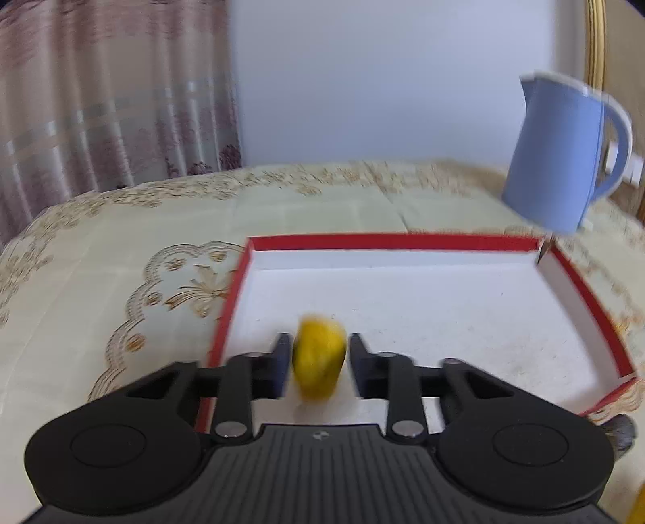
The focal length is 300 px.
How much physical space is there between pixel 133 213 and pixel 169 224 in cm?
9.3

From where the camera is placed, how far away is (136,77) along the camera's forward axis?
24.68 inches

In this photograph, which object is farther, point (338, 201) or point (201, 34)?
point (201, 34)

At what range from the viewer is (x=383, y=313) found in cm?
23.4

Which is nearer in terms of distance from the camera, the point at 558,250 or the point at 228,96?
the point at 558,250

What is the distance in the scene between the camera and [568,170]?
0.306 metres

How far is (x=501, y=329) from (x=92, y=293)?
395mm

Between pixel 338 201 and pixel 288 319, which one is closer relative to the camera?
pixel 288 319

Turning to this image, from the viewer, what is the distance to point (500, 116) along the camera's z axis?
830mm

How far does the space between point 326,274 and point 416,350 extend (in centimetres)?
10.7

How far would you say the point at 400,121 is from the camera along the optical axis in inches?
37.99

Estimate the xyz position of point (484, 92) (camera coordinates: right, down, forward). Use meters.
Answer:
(0.566, -0.603, 0.797)

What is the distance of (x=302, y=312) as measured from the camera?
0.235 metres

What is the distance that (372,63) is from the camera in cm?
85.6

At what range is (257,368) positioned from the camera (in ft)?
0.323

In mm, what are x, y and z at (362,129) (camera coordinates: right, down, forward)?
(154, -509, 1019)

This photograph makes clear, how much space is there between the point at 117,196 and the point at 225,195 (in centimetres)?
23.0
